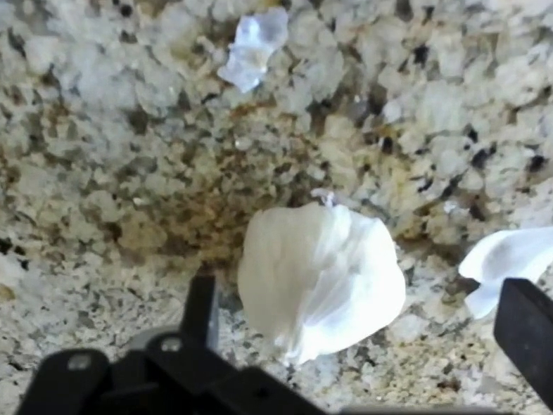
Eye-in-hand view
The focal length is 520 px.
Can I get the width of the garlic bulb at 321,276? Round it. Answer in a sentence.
For the garlic bulb at 321,276, the width is 6 centimeters.
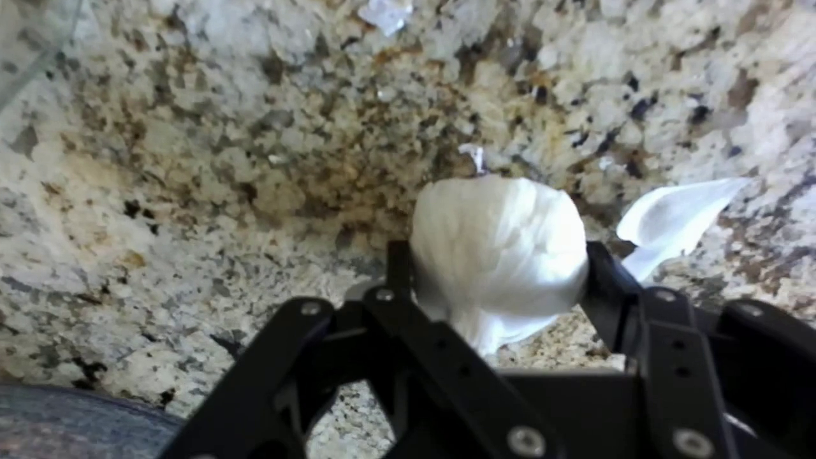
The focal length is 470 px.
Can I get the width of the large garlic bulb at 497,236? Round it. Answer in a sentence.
For the large garlic bulb at 497,236, the width is 5 centimeters.
